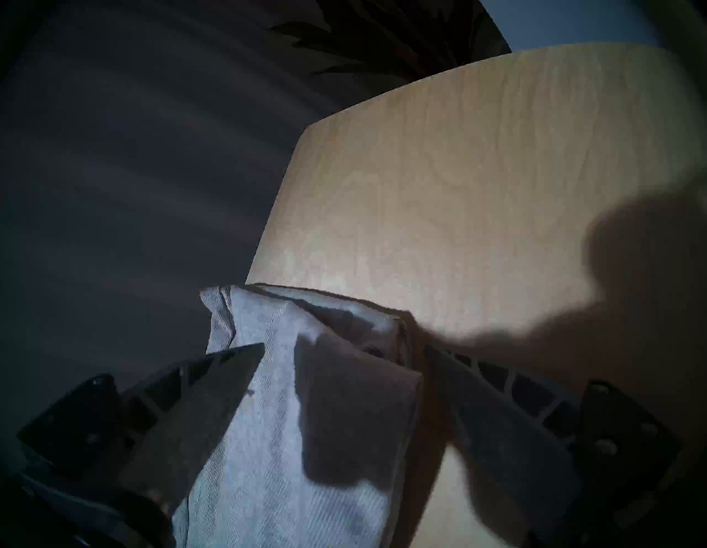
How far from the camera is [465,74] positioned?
0.467 ft

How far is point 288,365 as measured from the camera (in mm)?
133

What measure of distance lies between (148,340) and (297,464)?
0.796 meters

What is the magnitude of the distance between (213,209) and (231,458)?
0.653m

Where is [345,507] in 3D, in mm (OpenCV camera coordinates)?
(-3, 80, 82)

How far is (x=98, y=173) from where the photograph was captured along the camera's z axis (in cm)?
51.4

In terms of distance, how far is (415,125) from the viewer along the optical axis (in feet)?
0.535

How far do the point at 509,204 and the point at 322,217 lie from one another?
0.142 m

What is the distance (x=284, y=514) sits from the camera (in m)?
0.096

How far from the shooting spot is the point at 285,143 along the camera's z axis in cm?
76.5

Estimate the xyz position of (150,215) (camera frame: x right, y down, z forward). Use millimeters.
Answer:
(-505, -144, 608)

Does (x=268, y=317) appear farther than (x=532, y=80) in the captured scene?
Yes

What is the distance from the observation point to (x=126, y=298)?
0.616 m

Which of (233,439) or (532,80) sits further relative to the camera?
(233,439)

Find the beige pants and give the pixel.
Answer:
[275, 441]

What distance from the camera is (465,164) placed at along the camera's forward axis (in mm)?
129

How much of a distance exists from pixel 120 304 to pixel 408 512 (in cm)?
80.5

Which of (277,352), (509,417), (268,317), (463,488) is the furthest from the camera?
(268,317)
